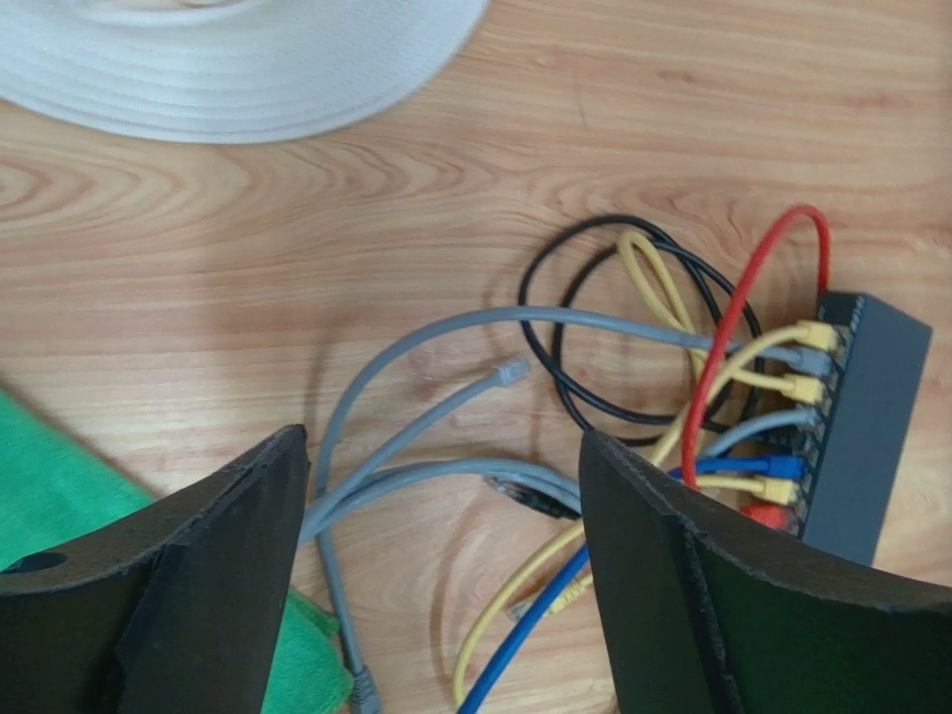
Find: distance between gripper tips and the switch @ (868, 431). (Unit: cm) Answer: 34.3 cm
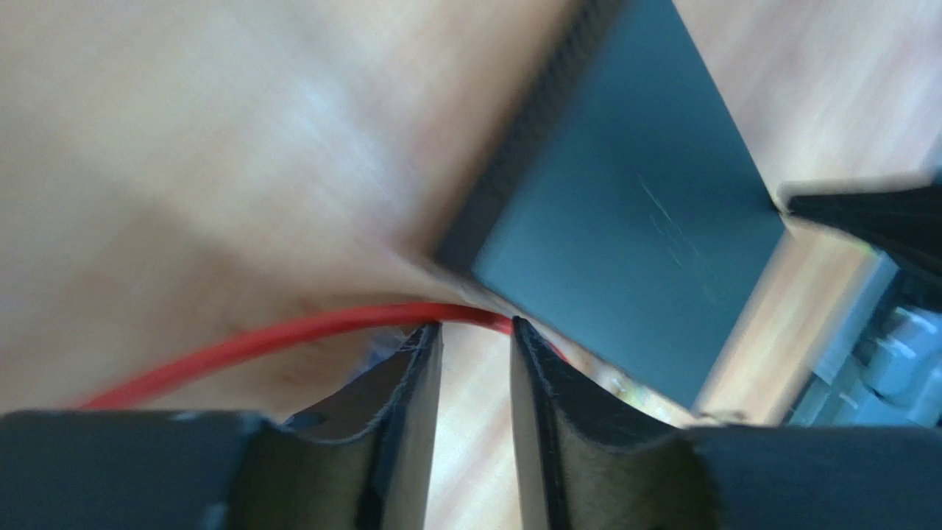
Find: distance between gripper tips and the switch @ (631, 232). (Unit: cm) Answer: 6.1 cm
